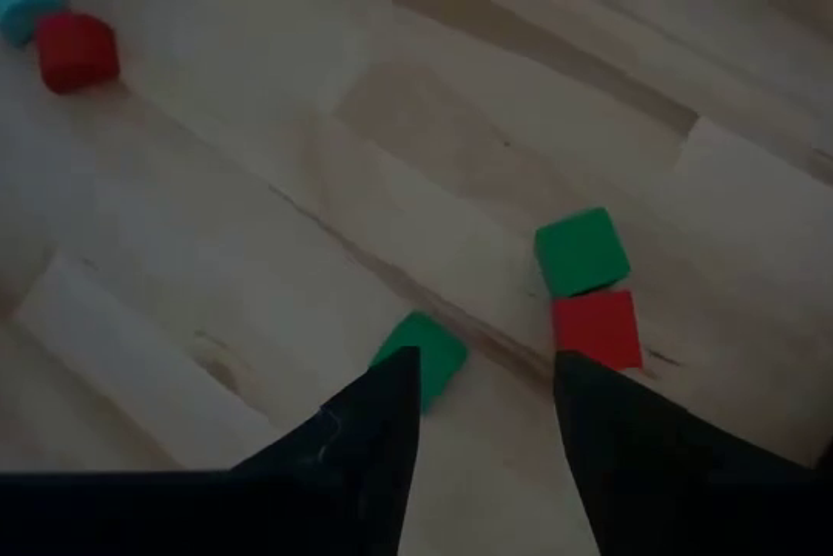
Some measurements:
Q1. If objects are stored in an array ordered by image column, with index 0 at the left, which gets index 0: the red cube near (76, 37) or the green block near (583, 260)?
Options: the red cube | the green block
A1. the red cube

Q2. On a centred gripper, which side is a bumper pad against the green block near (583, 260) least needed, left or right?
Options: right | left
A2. left

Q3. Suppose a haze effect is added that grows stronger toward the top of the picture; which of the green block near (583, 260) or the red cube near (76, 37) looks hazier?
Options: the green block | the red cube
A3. the red cube

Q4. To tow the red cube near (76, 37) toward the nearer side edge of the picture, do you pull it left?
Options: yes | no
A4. yes

